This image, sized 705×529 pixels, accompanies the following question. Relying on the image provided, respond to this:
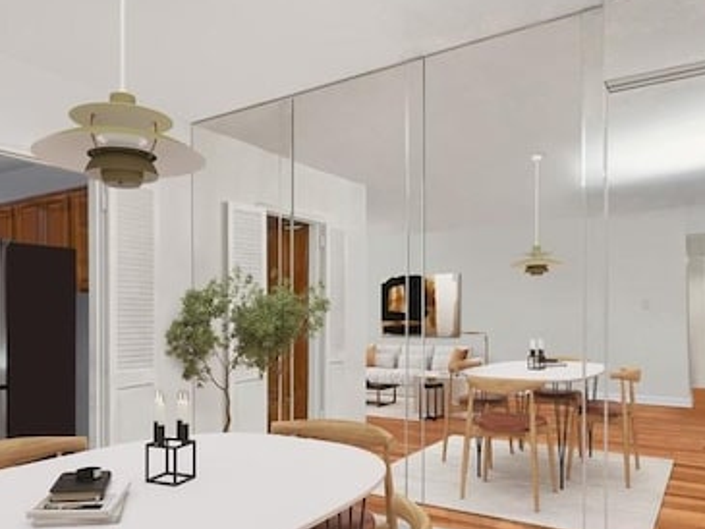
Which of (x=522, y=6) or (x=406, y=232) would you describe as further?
(x=406, y=232)

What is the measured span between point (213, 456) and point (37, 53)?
2.53 metres

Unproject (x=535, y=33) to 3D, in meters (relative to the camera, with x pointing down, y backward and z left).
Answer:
(-1.14, -3.02, -0.91)

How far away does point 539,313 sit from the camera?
300cm

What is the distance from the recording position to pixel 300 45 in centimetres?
322

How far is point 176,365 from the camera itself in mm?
4195

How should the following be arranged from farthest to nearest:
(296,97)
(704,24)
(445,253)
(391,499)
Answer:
(296,97) → (445,253) → (704,24) → (391,499)

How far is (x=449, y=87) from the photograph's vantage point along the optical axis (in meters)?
3.36

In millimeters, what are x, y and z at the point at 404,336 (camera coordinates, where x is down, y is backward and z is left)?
(433, -3513, -309)

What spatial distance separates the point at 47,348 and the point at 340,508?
3.15m

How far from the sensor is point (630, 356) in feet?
8.90

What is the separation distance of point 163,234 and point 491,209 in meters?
2.29

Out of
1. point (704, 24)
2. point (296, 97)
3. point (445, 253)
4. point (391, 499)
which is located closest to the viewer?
point (391, 499)

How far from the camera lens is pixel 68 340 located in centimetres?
406

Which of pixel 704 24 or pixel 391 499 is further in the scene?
pixel 704 24

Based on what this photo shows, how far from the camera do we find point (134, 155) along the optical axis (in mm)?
1623

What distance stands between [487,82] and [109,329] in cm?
271

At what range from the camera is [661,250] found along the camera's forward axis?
2677mm

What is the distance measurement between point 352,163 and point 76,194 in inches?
97.9

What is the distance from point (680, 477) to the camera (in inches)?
108

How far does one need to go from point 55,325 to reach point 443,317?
8.47 ft

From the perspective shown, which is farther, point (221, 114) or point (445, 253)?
point (221, 114)

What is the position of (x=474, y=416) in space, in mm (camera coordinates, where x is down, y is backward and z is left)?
(852, -3303, -682)
